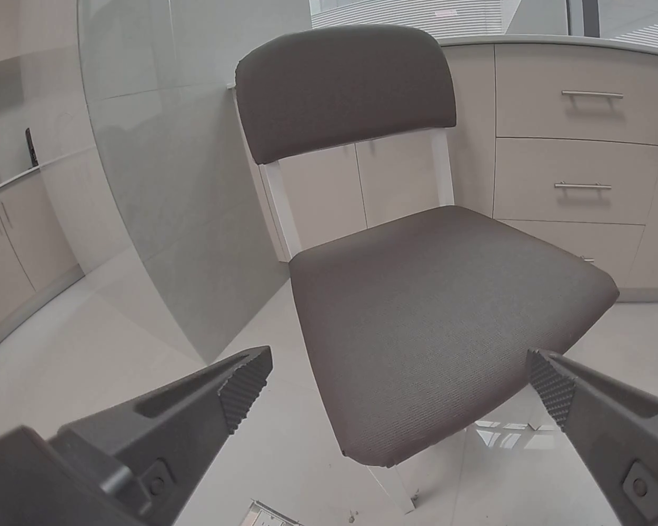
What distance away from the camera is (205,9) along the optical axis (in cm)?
58.6

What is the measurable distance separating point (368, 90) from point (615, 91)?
22.39 inches

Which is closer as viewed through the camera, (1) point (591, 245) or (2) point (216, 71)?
(1) point (591, 245)

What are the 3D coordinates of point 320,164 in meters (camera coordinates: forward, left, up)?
(0.802, 0.033, 0.295)

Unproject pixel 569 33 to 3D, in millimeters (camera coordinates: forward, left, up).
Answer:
(516, -846, 833)

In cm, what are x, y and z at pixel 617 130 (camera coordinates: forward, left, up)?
(34.7, -64.6, 28.5)

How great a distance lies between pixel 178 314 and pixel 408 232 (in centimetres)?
70.2

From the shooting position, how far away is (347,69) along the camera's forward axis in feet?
1.214

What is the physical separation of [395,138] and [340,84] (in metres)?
0.307

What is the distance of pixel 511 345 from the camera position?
0.221m

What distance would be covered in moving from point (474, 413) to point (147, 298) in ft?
2.717

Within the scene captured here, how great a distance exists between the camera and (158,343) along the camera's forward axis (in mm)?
1021

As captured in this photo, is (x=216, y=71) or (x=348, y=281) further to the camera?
(x=216, y=71)

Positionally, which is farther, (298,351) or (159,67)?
(298,351)

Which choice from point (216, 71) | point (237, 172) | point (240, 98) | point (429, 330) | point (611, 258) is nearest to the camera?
point (429, 330)

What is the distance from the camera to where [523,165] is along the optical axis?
1.706 feet

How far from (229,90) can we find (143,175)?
38.7 centimetres

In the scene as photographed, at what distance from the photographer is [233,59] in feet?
2.417

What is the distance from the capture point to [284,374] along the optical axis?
2.658 ft

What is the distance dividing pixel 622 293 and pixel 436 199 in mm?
718

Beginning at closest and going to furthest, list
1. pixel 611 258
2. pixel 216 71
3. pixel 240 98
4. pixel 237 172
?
pixel 240 98 < pixel 611 258 < pixel 216 71 < pixel 237 172

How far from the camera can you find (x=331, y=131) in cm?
41.0

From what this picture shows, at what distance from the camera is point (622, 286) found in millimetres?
538
